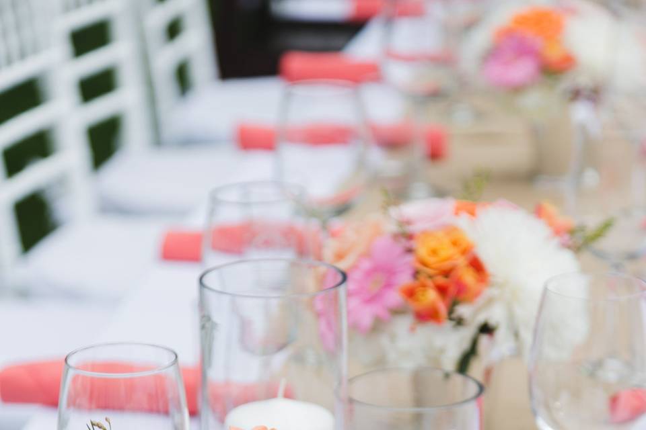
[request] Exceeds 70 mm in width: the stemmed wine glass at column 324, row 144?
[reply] yes
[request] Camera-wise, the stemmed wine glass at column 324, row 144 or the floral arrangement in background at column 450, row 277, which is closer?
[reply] the floral arrangement in background
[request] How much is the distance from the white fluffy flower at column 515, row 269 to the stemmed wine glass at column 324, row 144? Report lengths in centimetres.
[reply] 49.4 cm
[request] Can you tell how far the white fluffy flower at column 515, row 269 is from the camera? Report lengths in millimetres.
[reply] 1239 mm
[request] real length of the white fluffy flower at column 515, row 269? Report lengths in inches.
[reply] 4.6 in
